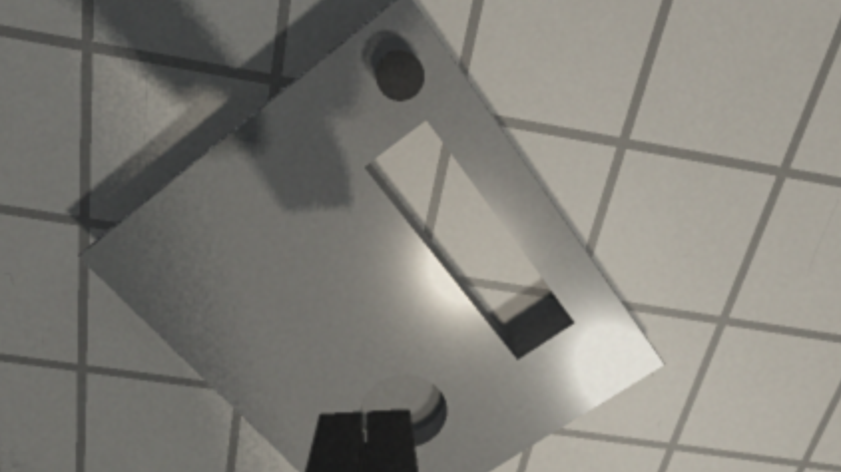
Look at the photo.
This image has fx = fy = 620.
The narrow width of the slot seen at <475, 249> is 1 in.
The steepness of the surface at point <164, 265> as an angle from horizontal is 0°.
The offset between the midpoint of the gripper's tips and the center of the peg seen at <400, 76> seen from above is 3 in.
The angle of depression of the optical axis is 69°.
